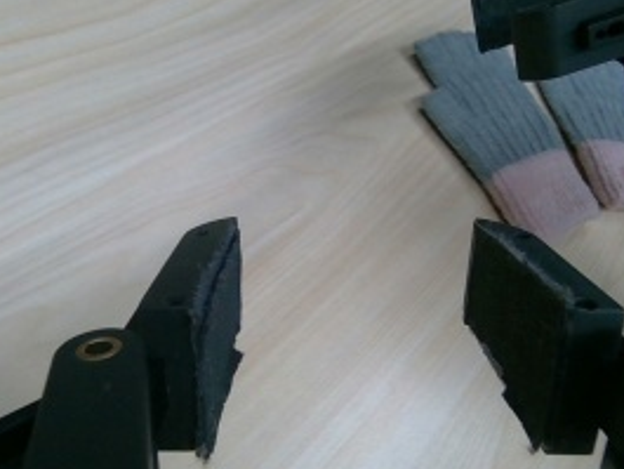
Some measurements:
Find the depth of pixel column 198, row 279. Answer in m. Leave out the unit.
0.079
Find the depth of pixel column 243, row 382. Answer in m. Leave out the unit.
0.214
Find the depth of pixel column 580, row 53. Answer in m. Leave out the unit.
0.166
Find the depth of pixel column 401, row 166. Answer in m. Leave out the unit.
0.299
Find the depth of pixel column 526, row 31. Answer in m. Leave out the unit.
0.166
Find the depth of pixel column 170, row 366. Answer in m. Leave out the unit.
0.073
